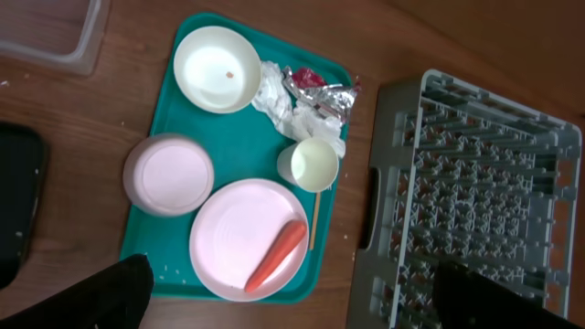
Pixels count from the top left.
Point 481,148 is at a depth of 0.642m.
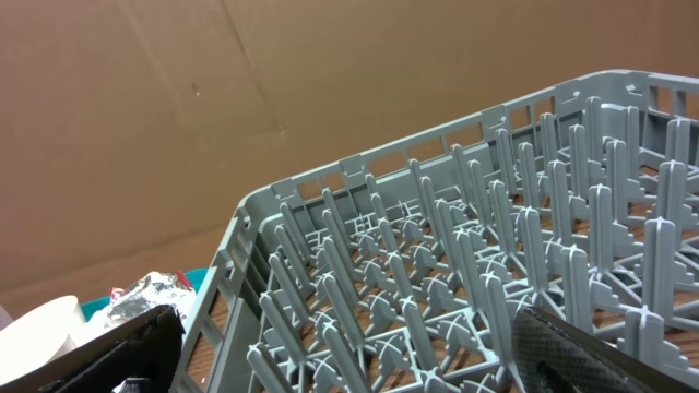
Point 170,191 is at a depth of 0.645m.
